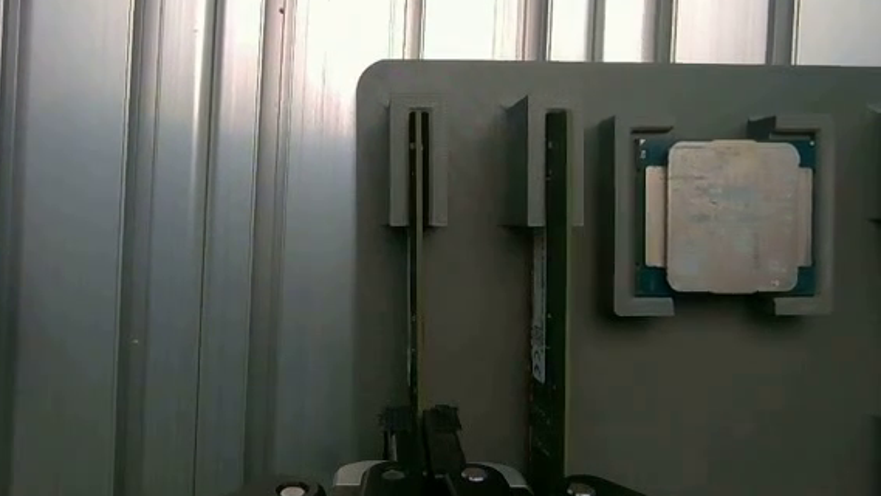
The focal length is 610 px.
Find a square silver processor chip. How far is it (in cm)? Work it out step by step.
Location: (734, 189)
Edge pixels: (737, 141), (737, 292)
Span in the image = 292 - 141 = 151 px
Real span ≈ 4.2 cm
Distance from the camera = focal length · real span / span in the image = 610 · 4.2 / 151 = 17.0 cm
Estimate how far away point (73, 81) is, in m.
0.18
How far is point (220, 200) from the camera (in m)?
0.19
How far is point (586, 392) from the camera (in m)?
0.18
